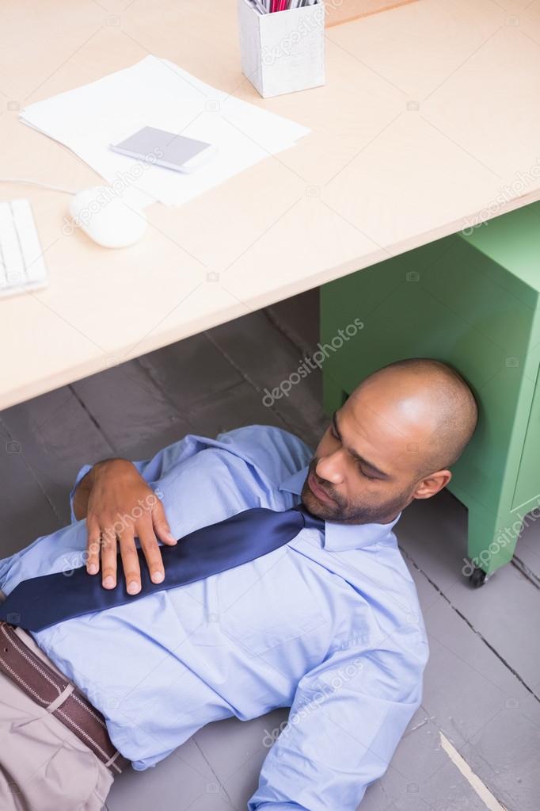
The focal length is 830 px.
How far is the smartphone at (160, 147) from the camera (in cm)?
120.8
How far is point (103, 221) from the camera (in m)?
1.045
